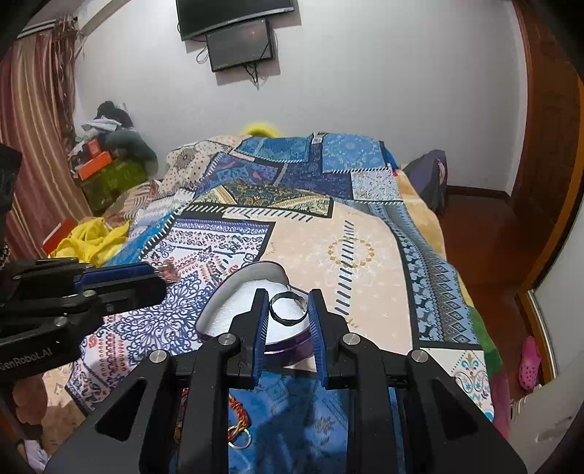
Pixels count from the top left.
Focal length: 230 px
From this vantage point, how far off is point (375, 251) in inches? Roughly 9.7 in.
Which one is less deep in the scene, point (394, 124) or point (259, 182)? Point (259, 182).
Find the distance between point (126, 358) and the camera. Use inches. Roughly 6.3 in.
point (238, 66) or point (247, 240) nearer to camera Point (247, 240).
